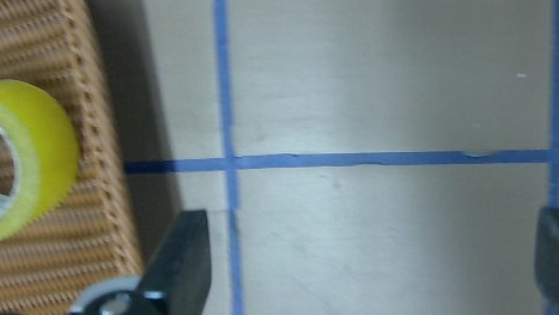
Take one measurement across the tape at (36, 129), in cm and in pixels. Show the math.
True size ≈ 10.8 cm
Edges: (8, 80), (8, 235)
Size in pixels = 235 - 80 = 155 px
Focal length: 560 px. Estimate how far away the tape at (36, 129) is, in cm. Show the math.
Depth = focal length × true size / size in pixels = 560 × 10.8 / 155 = 39.0 cm
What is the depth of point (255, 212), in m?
0.43
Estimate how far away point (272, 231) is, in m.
0.43
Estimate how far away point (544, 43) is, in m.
0.39
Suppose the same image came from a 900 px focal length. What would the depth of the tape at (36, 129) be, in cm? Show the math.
Depth = focal length × true size / size in pixels = 900 × 10.8 / 155 = 62.7 cm
